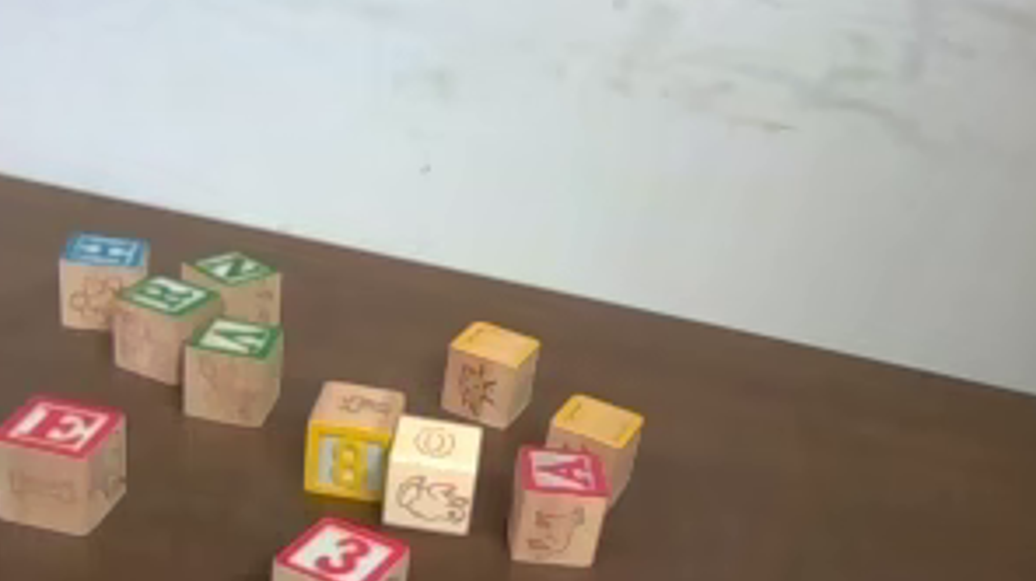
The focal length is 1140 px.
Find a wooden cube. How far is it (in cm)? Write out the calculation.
Location: (57, 446)
Edge pixels: (44, 525), (73, 402)
Span in the image = sqrt((73 - 44)**2 + (525 - 402)**2) = 126 px
Physical span ~ 4.0 cm
Distance = focal length * physical span / span in the image = 1140 * 4.0 / 126 = 36.2 cm
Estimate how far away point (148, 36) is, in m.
0.559
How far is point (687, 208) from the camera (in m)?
0.598
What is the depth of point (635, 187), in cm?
59.3
